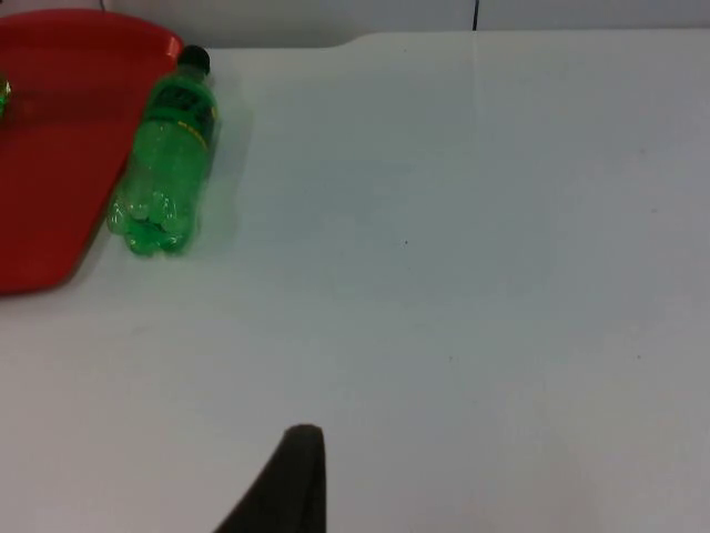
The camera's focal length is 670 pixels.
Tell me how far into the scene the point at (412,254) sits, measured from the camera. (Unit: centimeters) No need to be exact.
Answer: ~53 centimeters.
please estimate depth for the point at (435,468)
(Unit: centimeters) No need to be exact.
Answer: ~41 centimeters.
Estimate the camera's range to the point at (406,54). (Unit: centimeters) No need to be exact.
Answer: ~71 centimeters.
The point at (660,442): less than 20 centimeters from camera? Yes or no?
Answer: No.
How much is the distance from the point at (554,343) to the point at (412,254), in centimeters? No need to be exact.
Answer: ~13 centimeters.
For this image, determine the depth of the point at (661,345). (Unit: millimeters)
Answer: ~464 millimeters.
